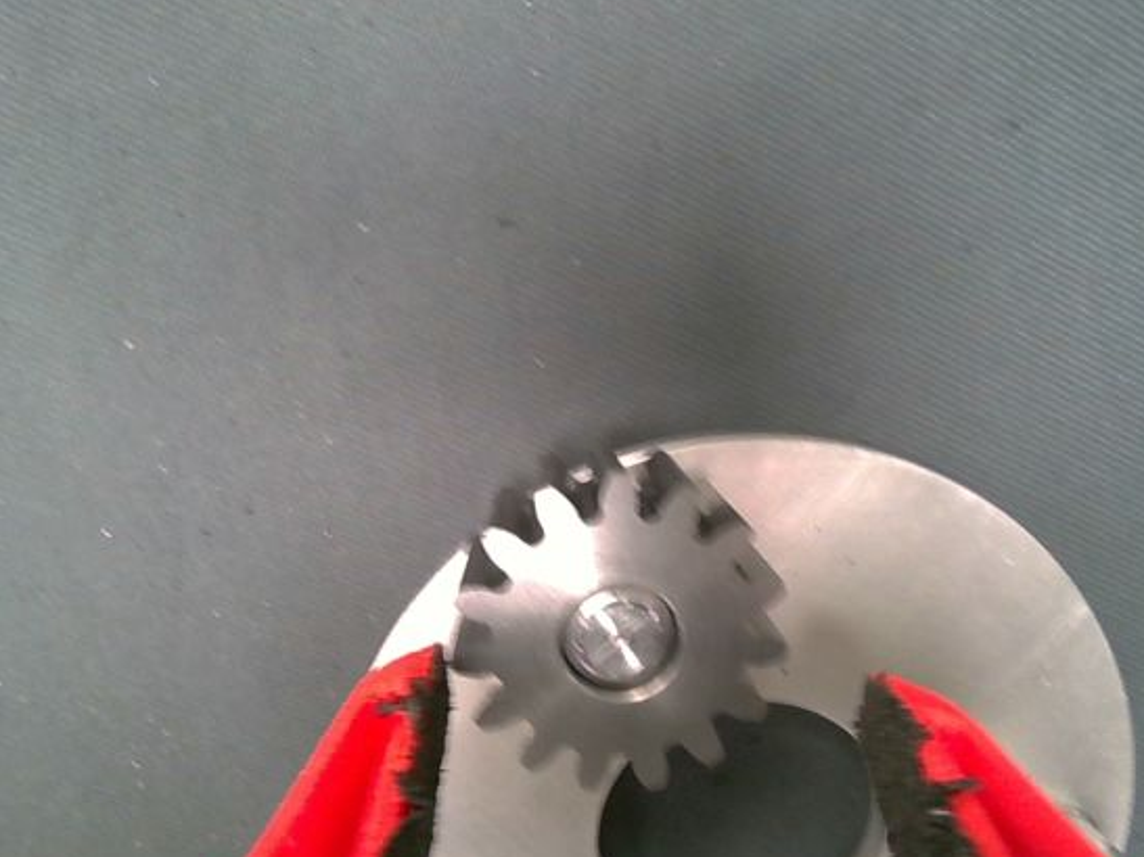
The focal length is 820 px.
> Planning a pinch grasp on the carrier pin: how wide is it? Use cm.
1.3 cm
